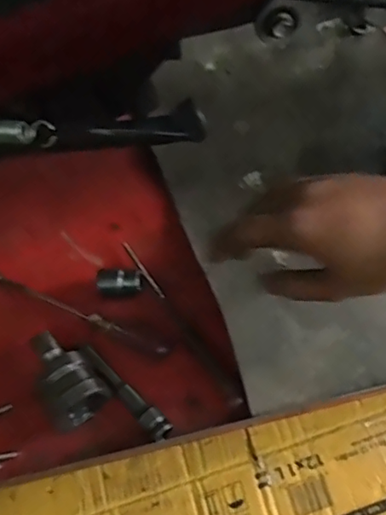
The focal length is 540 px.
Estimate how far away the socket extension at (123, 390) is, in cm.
46.8
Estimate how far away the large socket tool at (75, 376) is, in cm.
46.8
